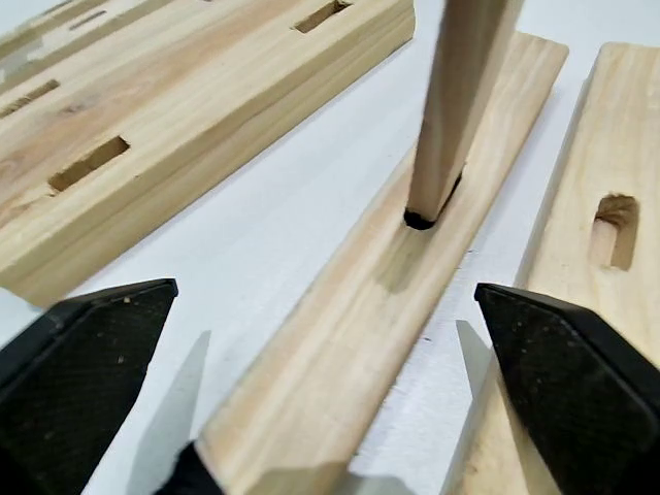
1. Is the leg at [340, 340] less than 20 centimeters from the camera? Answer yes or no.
Yes
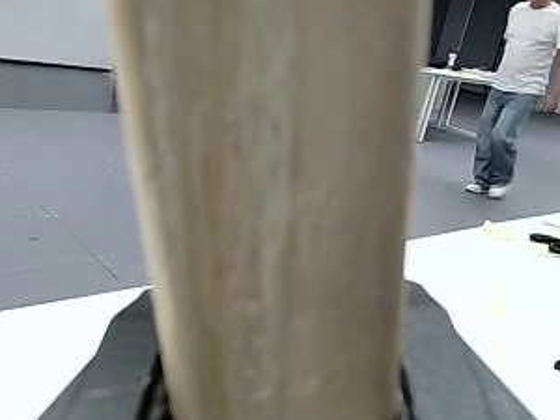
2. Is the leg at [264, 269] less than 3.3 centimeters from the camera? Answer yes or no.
No
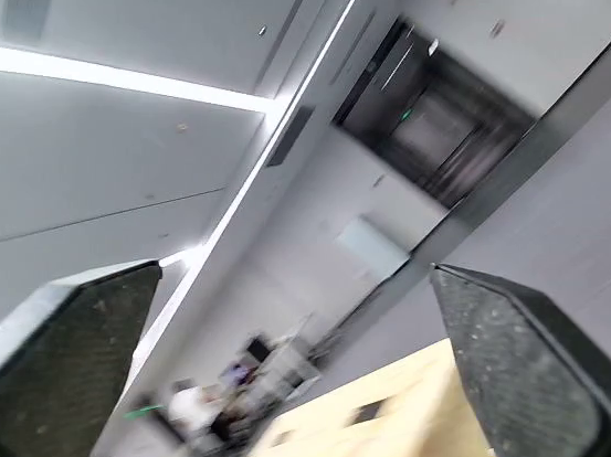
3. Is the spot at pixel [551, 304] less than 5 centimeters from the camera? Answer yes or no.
No
